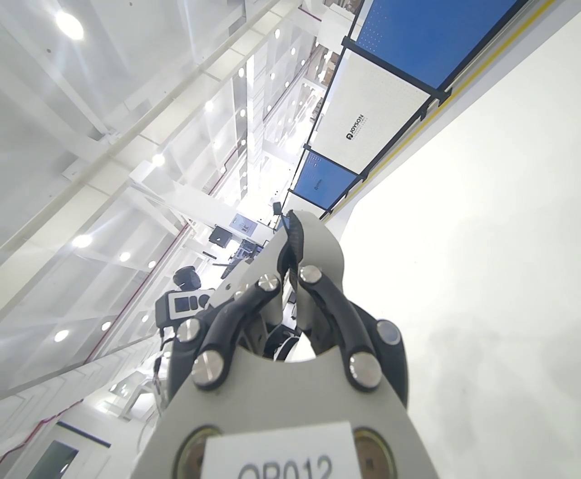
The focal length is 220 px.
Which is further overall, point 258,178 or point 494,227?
point 258,178

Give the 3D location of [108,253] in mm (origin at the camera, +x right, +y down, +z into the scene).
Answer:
(-4764, 635, 5174)

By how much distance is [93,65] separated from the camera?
11.856 ft

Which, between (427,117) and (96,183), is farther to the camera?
(96,183)

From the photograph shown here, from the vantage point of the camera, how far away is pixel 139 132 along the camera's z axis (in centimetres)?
445.4

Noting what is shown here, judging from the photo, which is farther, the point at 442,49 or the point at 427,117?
the point at 427,117

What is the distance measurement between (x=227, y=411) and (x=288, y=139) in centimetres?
770.2

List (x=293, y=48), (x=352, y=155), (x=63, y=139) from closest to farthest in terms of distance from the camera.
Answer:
1. (x=352, y=155)
2. (x=63, y=139)
3. (x=293, y=48)

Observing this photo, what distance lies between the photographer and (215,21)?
5254 mm

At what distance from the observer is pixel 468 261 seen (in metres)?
0.22

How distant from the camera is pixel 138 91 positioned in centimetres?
447.8

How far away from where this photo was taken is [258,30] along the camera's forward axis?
5767 mm

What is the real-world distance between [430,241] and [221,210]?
18.627ft

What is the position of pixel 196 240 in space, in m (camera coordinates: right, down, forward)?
(-3.261, 0.398, 6.878)

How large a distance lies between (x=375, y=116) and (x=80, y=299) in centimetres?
764.2

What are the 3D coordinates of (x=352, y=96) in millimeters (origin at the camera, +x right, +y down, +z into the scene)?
(667, -1478, 2286)

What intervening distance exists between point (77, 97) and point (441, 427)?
19.330ft

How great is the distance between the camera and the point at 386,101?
7.127 ft

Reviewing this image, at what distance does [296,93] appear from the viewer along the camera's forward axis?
277.51 inches

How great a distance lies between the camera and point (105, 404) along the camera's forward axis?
5776mm

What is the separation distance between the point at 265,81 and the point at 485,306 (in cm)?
835.6

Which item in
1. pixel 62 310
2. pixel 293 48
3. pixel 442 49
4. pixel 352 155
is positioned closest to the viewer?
pixel 442 49

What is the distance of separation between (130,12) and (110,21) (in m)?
0.44
